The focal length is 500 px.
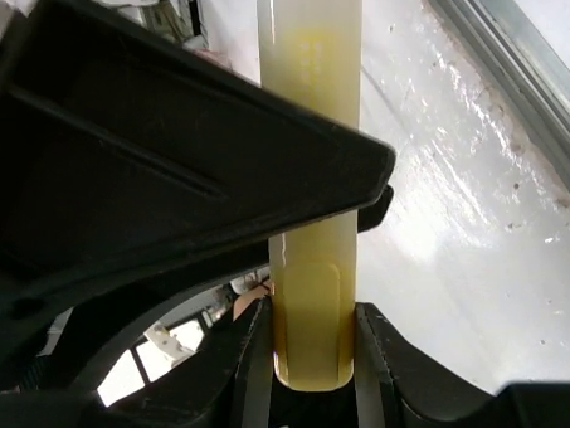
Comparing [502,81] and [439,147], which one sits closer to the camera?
[502,81]

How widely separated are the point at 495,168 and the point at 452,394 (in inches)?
11.77

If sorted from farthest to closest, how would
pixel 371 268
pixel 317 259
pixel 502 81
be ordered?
pixel 371 268, pixel 502 81, pixel 317 259

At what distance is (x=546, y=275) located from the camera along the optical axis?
1.084 ft

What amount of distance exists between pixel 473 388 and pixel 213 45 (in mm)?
927

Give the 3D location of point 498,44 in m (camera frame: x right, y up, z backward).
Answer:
(0.129, 0.102, -0.295)

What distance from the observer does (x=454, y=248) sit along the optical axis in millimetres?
434

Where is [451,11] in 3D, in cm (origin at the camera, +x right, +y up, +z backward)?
(10.9, 13.2, -32.2)

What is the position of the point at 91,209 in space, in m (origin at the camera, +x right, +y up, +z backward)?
(-0.041, 0.001, -0.108)

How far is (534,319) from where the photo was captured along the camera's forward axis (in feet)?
1.198

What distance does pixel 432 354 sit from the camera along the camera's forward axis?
0.584 metres

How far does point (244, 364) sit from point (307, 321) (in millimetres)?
35

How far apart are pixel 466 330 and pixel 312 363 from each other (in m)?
0.398

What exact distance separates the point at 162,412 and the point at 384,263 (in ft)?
1.922

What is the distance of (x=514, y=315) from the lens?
389 mm

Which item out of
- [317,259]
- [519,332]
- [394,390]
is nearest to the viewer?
[394,390]

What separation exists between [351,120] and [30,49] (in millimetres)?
66

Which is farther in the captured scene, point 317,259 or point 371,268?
point 371,268

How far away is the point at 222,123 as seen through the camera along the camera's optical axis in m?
0.107

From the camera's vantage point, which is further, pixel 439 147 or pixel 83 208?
pixel 439 147

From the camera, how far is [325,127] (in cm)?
10.2

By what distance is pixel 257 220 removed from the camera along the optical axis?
0.339 feet

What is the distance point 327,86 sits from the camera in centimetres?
10.0
